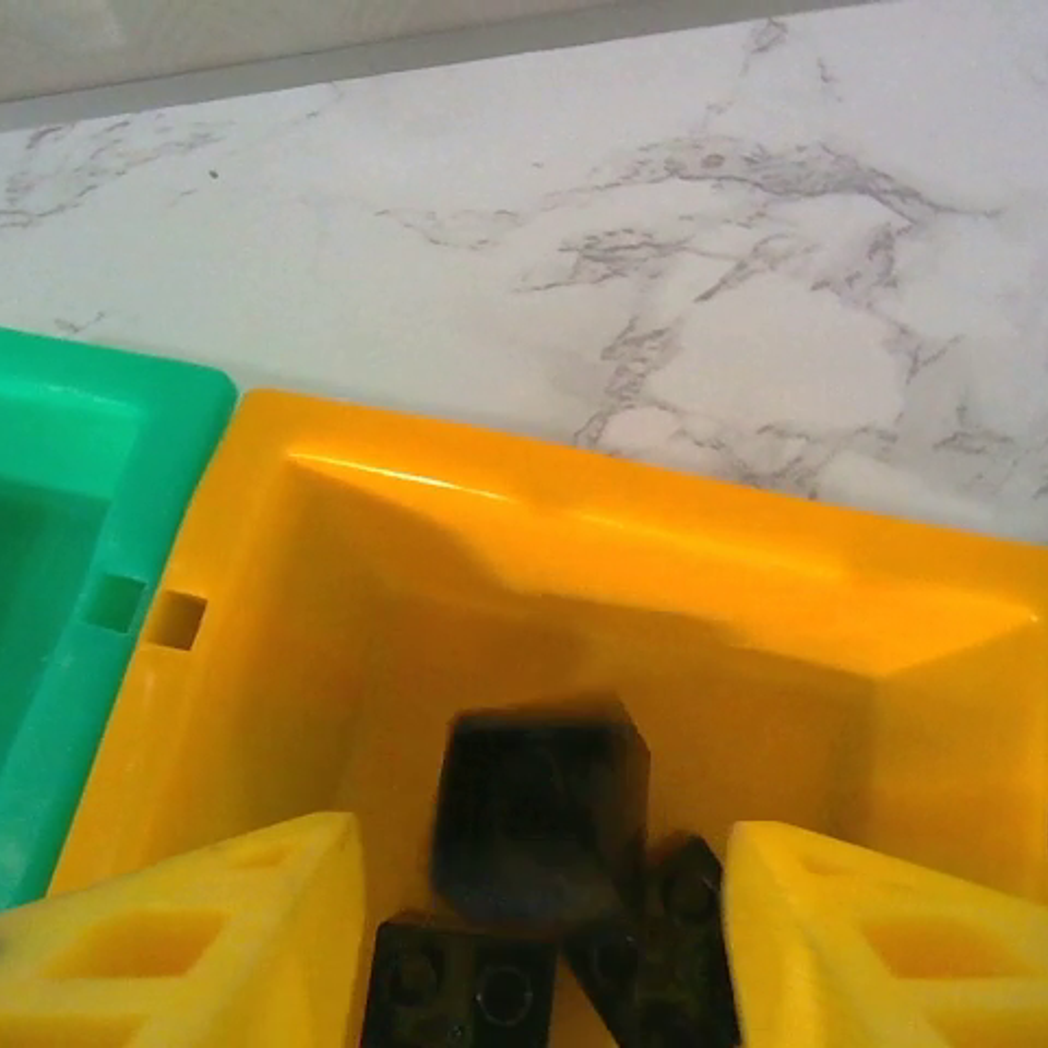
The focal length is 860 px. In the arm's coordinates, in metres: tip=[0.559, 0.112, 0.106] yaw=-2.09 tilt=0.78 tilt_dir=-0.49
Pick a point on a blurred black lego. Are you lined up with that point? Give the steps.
Blurred black lego: pixel (538, 819)
Going straight down, the gripper lands at: (557, 855)
Offset right in the image ~ -0.003 m
Offset up in the image ~ 0.005 m
Image right, in the arm's axes = (cos(yaw), sin(yaw)) = (cos(-2.09), sin(-2.09)) = (-0.496, -0.868)
Image up, in the arm's axes = (-sin(yaw), cos(yaw)) = (0.868, -0.496)
Move = offset right * image right + offset up * image up = -0.003 * (-0.496, -0.868) + 0.005 * (0.868, -0.496) = (0.006, 0.000) m
New position = tip + move = (0.559, 0.112) + (0.006, 0.000) = (0.565, 0.112) m
Distance to move = sqrt(0.006**2 + 0.000**2) = 0.006 m
Lined up (within 0.02 m)? 0.006 < 0.02, so yes
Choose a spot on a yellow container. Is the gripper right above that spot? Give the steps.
Yellow container: pixel (717, 612)
Going straight down, the gripper lands at: (557, 855)
Offset right in the image ~ 0.026 m
Offset up in the image ~ 0.037 m
Image right, in the arm's axes = (cos(yaw), sin(yaw)) = (cos(-2.09), sin(-2.09)) = (-0.496, -0.868)
Image up, in the arm's axes = (-sin(yaw), cos(yaw)) = (0.868, -0.496)
Move = offset right * image right + offset up * image up = 0.026 * (-0.496, -0.868) + 0.037 * (0.868, -0.496) = (0.019, -0.041) m
New position = tip + move = (0.559, 0.112) + (0.019, -0.041) = (0.578, 0.071) m
Distance to move = sqrt(0.019**2 + (-0.041)**2) = 0.045 m
Lined up (within 0.02 m)? 0.045 >= 0.02, so no
